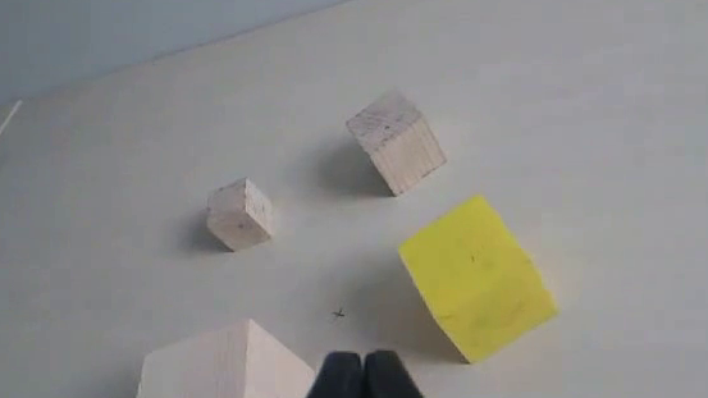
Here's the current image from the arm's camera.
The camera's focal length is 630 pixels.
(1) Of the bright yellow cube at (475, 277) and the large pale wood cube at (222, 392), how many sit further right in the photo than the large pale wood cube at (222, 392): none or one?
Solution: One
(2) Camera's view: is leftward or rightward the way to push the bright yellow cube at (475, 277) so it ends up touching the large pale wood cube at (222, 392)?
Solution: Leftward
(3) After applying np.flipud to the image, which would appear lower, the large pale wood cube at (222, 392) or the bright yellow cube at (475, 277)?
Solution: The bright yellow cube
